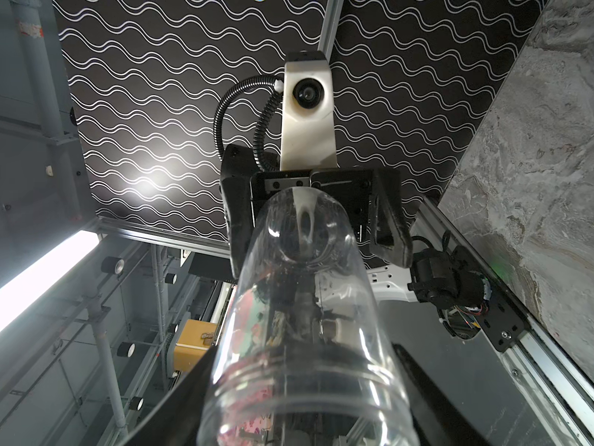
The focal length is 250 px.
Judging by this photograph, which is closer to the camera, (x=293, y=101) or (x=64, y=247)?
(x=293, y=101)

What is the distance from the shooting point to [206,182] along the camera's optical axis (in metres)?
0.686

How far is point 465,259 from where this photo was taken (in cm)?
51.1

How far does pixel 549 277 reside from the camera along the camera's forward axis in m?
0.359

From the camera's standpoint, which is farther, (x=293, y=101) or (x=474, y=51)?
(x=474, y=51)

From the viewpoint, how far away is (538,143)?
0.410 m

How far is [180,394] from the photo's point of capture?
0.232ft

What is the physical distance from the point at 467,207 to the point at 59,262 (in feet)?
3.100

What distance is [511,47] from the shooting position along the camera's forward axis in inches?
20.69

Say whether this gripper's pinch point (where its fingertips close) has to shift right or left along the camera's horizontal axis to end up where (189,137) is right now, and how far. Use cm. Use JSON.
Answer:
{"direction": "left", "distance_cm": 27.1}

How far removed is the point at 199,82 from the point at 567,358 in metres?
0.785

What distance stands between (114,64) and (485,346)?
0.914 metres

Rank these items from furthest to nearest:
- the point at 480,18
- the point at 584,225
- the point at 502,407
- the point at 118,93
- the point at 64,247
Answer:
the point at 64,247 → the point at 118,93 → the point at 480,18 → the point at 502,407 → the point at 584,225

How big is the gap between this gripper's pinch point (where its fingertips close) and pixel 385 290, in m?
0.405

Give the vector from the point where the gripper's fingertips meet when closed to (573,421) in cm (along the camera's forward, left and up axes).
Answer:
(20.9, -34.6, -18.5)

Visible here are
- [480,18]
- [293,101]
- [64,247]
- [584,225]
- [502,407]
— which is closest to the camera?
[293,101]

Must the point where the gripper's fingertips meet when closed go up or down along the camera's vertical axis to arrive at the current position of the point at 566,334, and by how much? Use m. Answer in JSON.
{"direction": "down", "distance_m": 0.094}

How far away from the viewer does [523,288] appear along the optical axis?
1.295 feet

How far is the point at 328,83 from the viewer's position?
184 millimetres

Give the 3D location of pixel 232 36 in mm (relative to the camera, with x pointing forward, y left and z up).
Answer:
(524, 134, 365)

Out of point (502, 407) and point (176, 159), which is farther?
point (176, 159)

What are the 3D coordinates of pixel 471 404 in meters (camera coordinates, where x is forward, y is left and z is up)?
(0.446, -0.318, -0.307)

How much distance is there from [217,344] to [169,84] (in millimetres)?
640

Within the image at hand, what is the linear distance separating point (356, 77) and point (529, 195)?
40.9 cm

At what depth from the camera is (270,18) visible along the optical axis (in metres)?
0.507

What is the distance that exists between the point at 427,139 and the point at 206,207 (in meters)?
0.627

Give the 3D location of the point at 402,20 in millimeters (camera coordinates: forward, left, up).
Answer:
(512, -225, 401)
